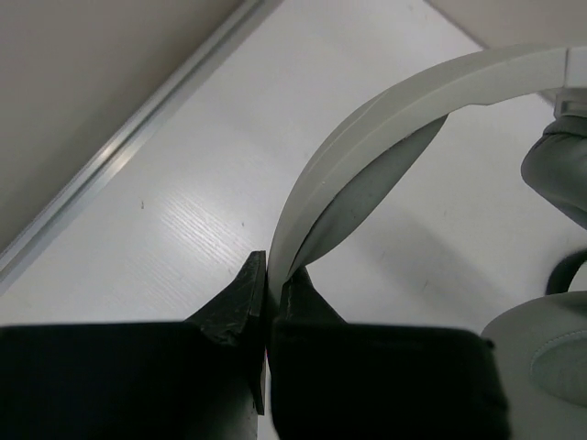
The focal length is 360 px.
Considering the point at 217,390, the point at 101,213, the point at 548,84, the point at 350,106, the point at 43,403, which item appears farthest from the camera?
the point at 350,106

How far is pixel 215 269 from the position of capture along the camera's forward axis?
0.42 meters

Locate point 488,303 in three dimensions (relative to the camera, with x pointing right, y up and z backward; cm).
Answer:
(24.4, -10.1, -44.7)

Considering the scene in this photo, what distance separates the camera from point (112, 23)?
0.35 m

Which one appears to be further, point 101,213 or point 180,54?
point 180,54

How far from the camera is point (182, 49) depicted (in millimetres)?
464

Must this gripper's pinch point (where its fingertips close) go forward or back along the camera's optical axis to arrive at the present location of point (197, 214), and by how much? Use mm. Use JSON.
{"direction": "forward", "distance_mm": 273}

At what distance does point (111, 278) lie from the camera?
15.81 inches

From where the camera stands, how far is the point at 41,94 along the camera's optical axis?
33.7 centimetres

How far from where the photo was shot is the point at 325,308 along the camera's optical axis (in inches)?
3.43

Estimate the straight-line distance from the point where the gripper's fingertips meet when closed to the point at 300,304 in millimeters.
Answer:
61

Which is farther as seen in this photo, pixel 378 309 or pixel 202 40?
pixel 202 40

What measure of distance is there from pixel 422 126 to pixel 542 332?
0.12 meters

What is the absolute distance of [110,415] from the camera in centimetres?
2.9

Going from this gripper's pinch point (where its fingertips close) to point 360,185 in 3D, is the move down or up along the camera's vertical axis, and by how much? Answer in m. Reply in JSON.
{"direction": "up", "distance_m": 0.028}

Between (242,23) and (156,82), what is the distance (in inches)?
5.53

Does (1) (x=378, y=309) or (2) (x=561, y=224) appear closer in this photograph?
(1) (x=378, y=309)

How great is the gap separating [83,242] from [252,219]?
0.19 m

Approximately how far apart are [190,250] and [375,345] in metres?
0.40

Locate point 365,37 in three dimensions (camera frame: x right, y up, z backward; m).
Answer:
(0.096, 0.249, -0.479)

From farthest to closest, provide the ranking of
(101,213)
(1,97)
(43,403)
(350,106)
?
(350,106), (101,213), (1,97), (43,403)

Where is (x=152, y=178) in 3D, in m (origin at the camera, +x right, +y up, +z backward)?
(-0.165, 0.053, -0.422)

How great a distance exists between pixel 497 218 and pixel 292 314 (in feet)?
1.53

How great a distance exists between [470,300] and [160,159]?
16.37 inches

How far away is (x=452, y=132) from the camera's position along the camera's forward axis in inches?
18.64

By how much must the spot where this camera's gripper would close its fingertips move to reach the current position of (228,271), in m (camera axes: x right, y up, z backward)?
(-0.069, -0.039, -0.268)

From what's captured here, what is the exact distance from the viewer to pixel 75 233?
1.326 ft
